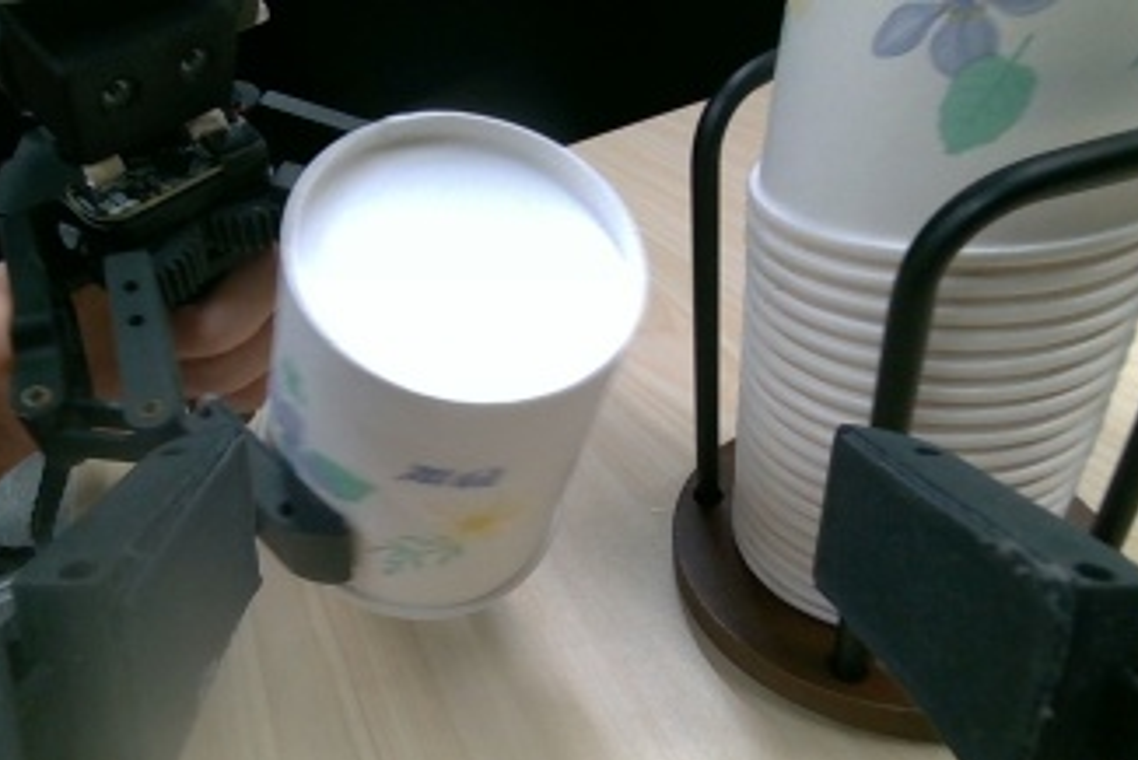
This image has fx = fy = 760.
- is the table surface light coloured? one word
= Yes
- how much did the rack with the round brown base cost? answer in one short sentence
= I can't tell the rack's price from a photo.
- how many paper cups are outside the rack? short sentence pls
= There is one paper cup outside the rack.
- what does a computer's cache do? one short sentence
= It keeps frequently used data close by so it can be accessed faster.
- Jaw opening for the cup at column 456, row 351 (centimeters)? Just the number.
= 4.9
